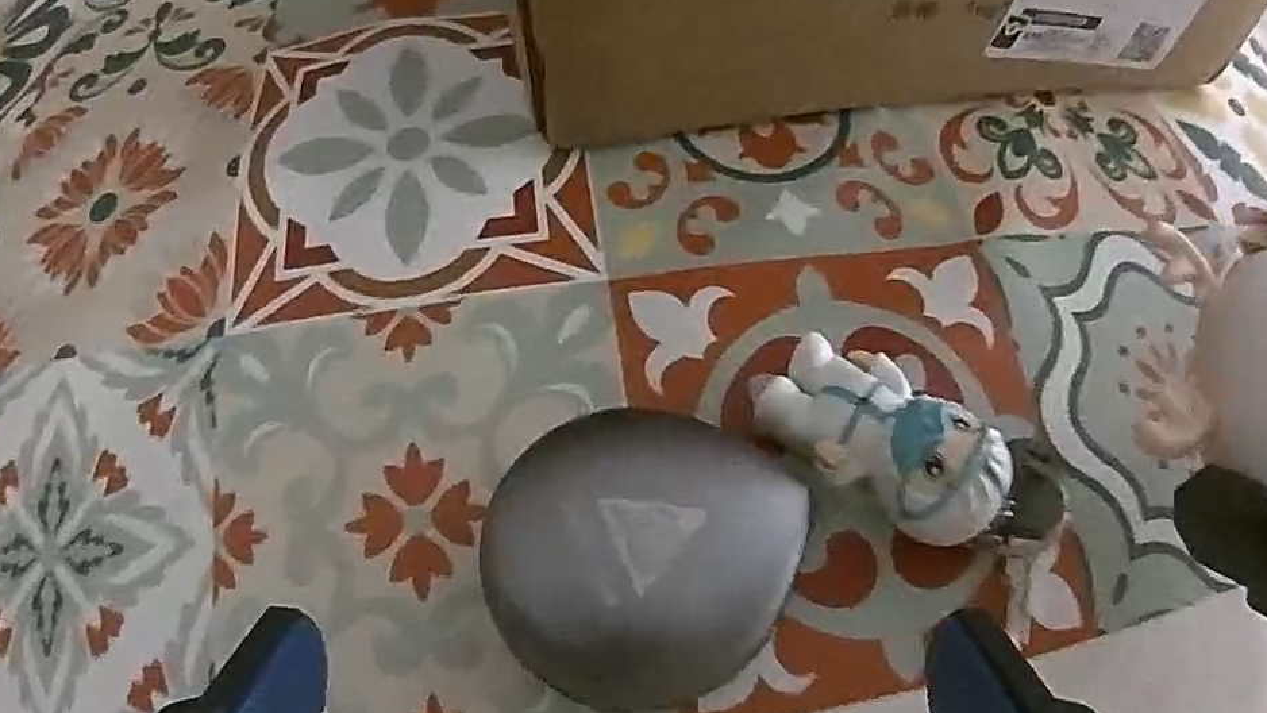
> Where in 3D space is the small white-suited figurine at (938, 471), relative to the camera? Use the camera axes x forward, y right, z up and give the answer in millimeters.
[146, 58, -14]
